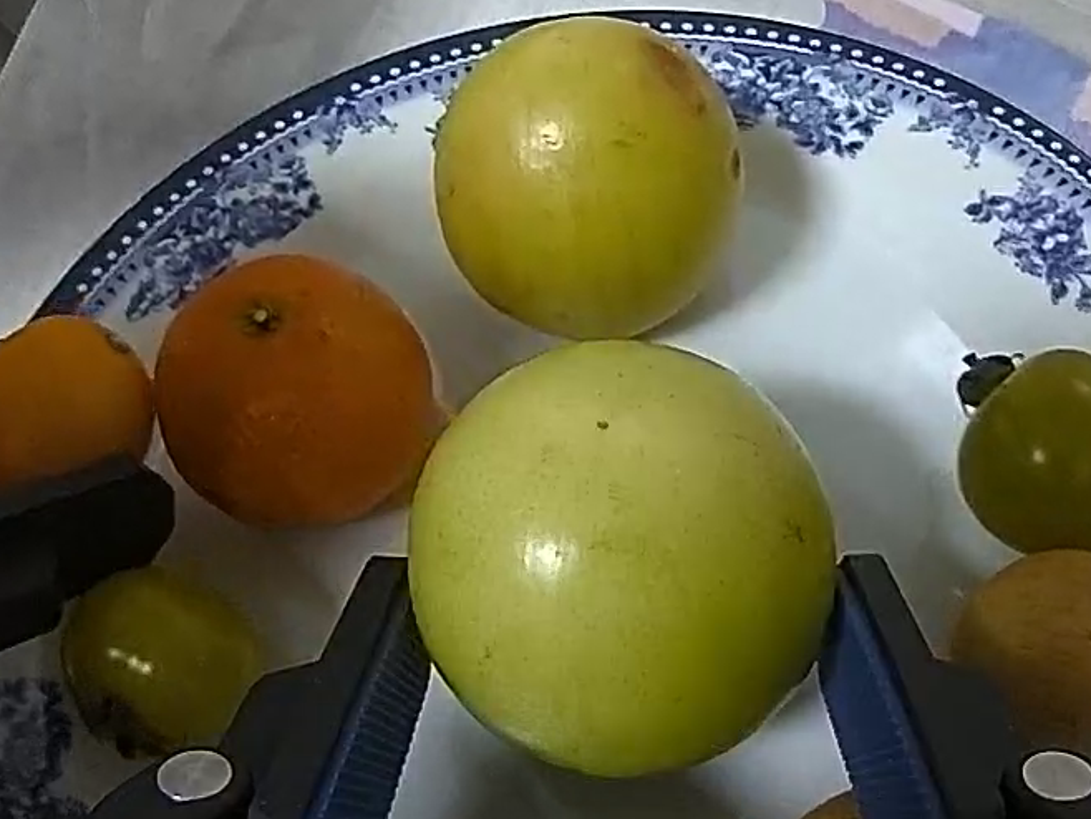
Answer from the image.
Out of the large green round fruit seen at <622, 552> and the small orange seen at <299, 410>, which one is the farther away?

the small orange

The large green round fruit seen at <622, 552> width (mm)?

45 millimeters

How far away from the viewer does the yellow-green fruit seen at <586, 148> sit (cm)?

14.2 centimeters

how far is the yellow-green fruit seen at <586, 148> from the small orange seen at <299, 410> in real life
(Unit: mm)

54 millimeters

